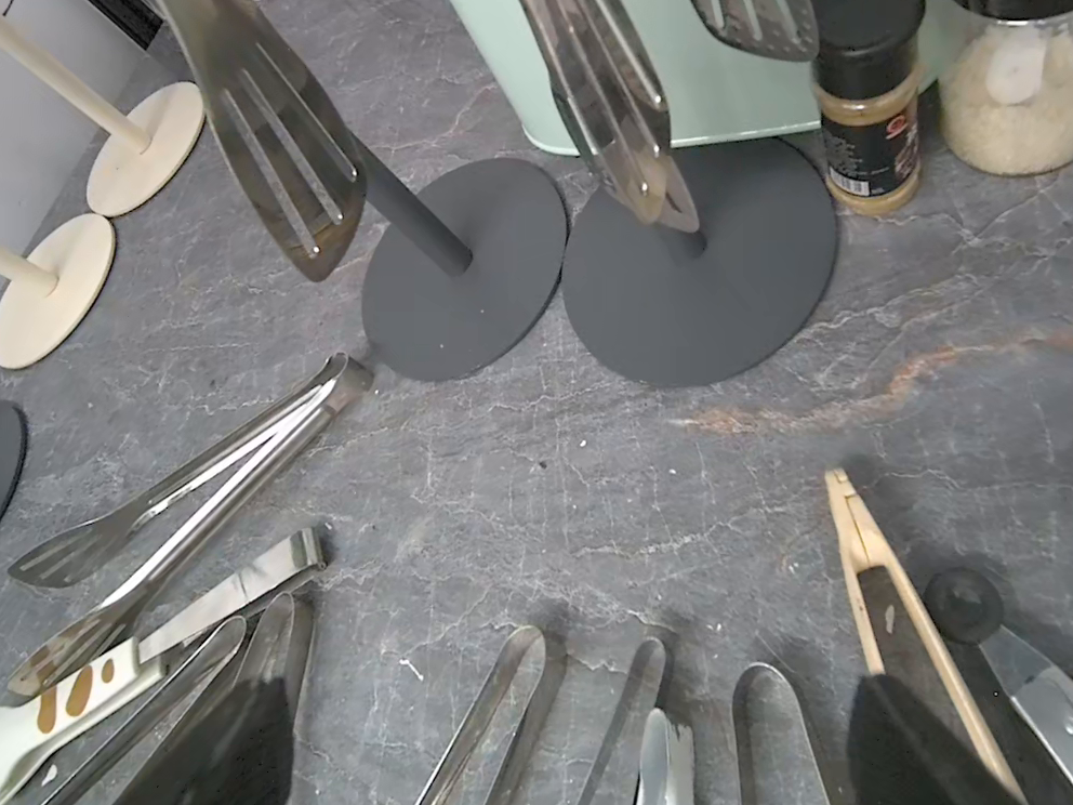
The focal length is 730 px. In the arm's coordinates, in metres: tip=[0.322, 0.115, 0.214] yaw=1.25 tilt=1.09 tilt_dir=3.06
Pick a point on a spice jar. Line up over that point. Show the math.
Spice jar: at (871, 94)
Going straight down, the gripper lands at: (808, 771)
Gap right in the image: about 0.068 m
Gap up in the image: about 0.197 m
Image right, in the arm's axes = (cos(yaw), sin(yaw)) = (cos(1.25), sin(1.25)) = (0.315, 0.949)
Image up, in the arm's axes = (-sin(yaw), cos(yaw)) = (-0.949, 0.315)
Move = gap right * image right + gap up * image up = 0.068 * (0.315, 0.949) + 0.197 * (-0.949, 0.315) = (-0.166, 0.127) m
Target = tip + move = (0.322, 0.115) + (-0.166, 0.127) = (0.156, 0.242) m
Distance to move = sqrt((-0.166)^2 + 0.127^2) = 0.209 m
Lined up before the move (within 0.02 m)? 0.209 >= 0.02, so no
